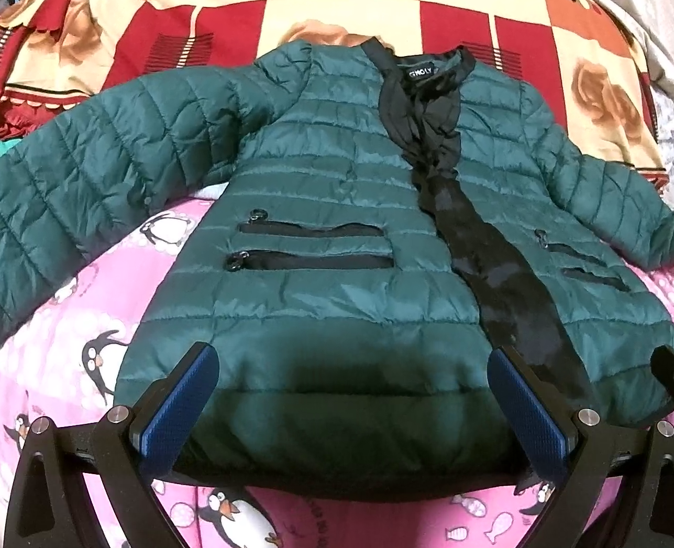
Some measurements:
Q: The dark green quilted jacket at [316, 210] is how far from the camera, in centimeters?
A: Roughly 26.5 cm.
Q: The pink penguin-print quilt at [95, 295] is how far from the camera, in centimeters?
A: Roughly 19.8 cm.
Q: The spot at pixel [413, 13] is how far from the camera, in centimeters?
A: Roughly 39.7 cm.
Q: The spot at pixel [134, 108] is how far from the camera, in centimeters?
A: Roughly 23.6 cm.
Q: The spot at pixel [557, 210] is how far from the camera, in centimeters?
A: Roughly 36.3 cm.
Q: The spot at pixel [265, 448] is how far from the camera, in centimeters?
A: Roughly 12.1 cm.
